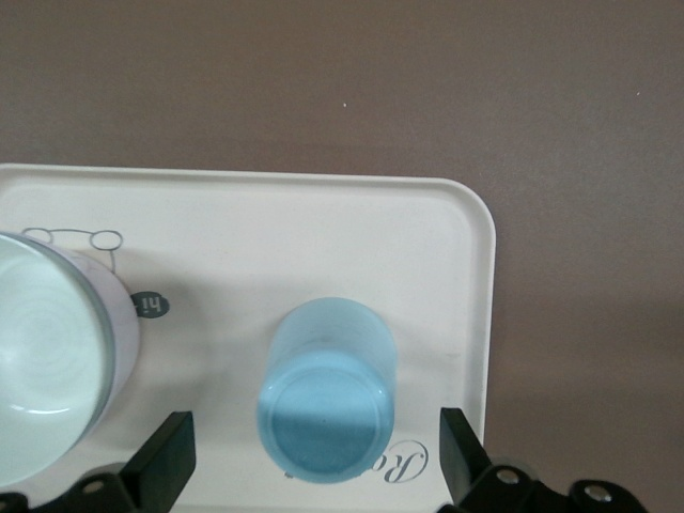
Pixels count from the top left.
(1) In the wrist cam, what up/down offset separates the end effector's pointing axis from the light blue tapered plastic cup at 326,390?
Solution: Up by 0.6 inches.
